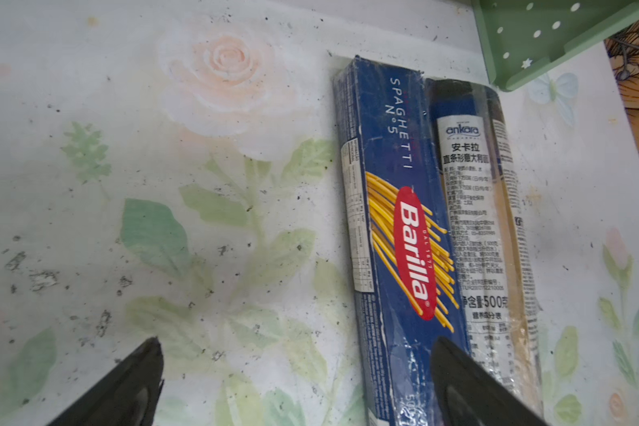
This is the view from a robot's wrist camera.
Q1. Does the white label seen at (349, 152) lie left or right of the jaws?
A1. right

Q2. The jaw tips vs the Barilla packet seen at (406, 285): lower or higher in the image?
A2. lower

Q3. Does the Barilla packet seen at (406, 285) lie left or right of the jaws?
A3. right

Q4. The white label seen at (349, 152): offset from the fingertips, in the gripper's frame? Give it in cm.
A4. 3.5 right, 3.0 up, 12.6 forward

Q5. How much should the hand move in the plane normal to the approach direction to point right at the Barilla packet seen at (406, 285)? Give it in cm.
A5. 6.9 right, 3.8 down

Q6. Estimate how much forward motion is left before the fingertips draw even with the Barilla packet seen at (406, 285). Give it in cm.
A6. 7.3

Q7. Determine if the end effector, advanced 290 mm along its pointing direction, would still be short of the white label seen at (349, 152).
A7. no

